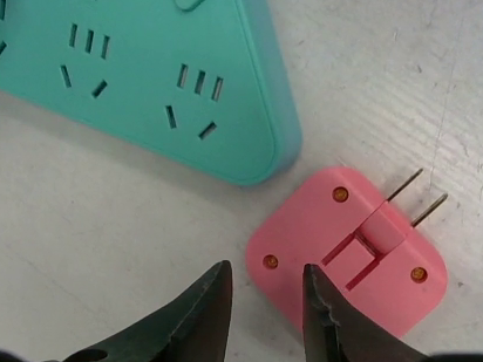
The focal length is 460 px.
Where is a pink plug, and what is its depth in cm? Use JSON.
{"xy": [338, 224], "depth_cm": 16.5}
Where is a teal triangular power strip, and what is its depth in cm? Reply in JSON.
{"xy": [140, 36], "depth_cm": 15.1}
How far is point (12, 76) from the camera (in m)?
0.166
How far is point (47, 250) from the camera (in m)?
0.205
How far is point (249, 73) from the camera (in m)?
0.145
